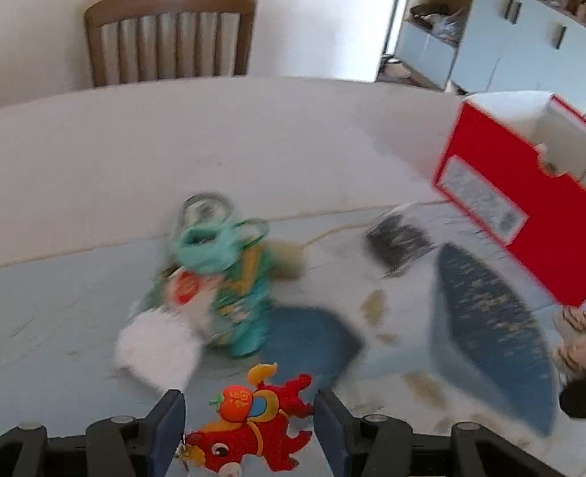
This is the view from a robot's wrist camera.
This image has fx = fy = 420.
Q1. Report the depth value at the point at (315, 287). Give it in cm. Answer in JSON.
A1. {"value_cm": 31.1}

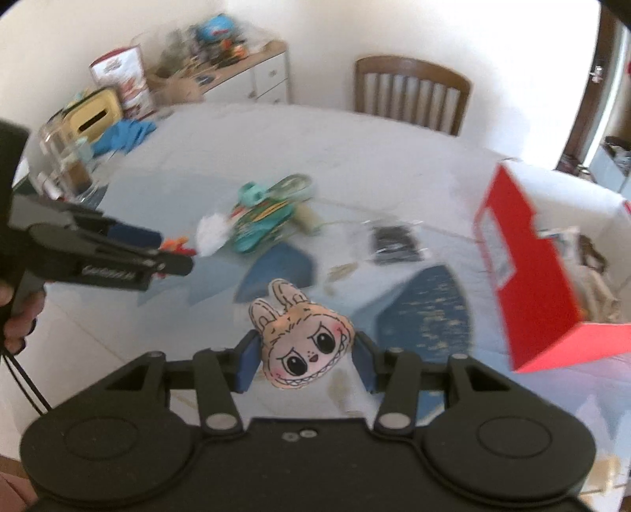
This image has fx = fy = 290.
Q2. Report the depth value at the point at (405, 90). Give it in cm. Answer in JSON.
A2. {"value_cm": 96.7}

